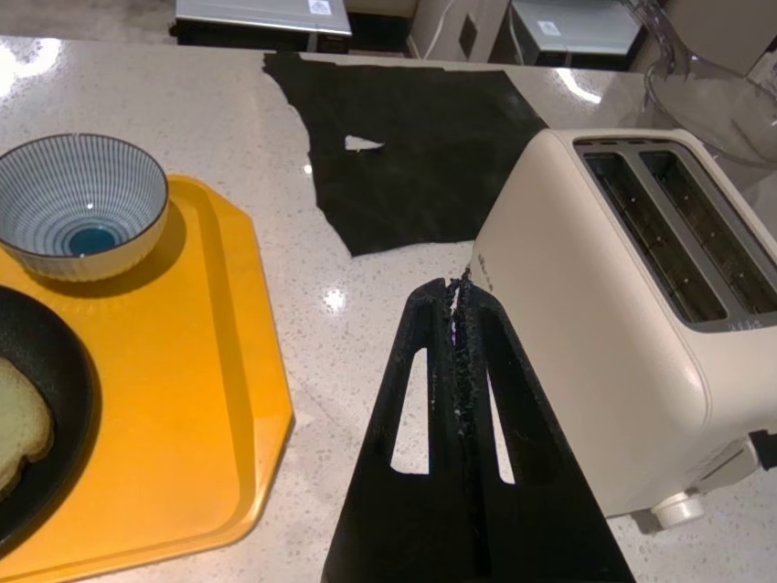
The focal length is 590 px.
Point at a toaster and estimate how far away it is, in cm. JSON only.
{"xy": [694, 357], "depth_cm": 28.3}
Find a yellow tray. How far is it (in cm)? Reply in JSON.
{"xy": [169, 323], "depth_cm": 41.8}
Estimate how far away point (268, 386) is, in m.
0.38
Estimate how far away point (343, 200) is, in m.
0.52
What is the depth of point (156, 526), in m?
0.34
